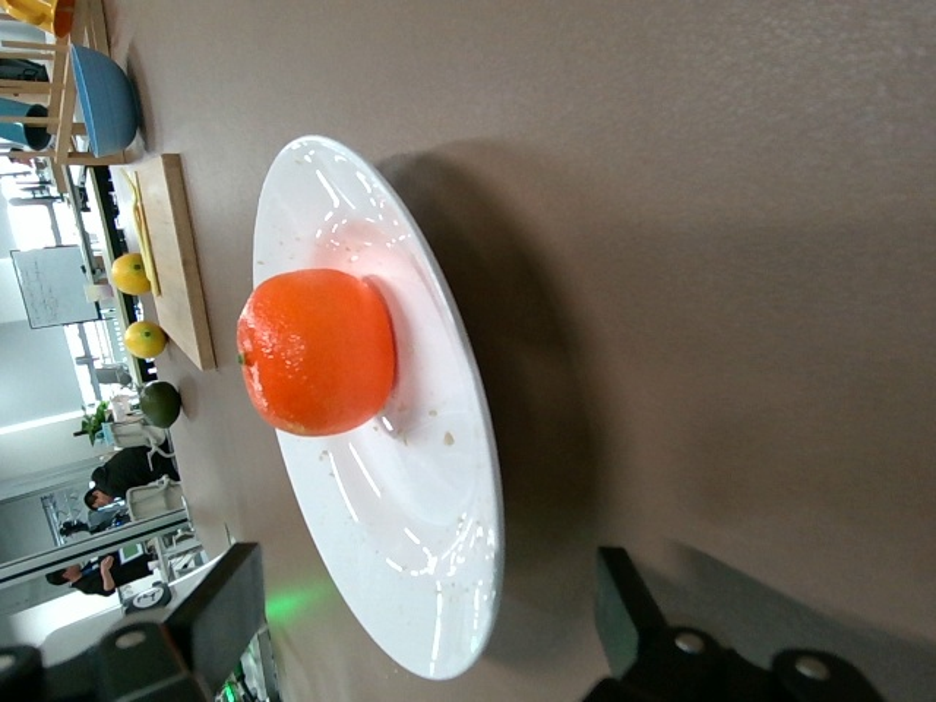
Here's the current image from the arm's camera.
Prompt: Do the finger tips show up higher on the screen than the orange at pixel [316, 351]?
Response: No.

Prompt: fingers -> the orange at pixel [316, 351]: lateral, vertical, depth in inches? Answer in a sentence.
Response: The arm brings its fingertips to the orange at pixel [316, 351] by translating the gripper 1.9 in left, 2.1 in up and 2.4 in forward.

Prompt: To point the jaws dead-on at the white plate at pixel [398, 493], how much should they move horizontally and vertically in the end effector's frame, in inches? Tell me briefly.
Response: You'd move 0.9 in left and 0.8 in down.

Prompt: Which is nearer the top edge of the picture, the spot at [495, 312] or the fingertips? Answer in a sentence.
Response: The spot at [495, 312] is nearer the top of the picture than the fingertips.

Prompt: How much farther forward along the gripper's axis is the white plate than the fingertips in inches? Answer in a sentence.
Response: In the gripper's forward direction, the gap from the tips to the white plate measures 4.2 in.

